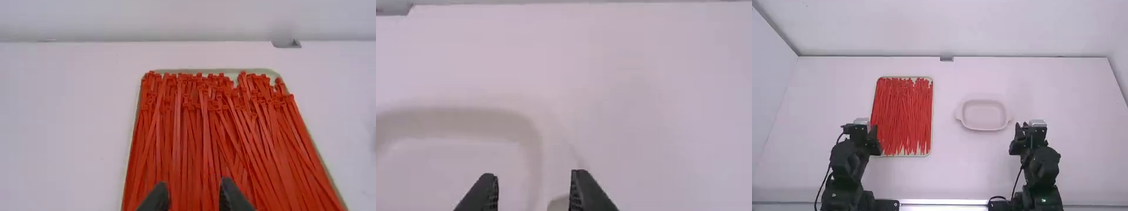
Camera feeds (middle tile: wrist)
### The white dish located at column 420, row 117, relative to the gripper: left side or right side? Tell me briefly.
Left.

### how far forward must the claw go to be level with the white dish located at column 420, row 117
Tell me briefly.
Estimated 21 centimetres.

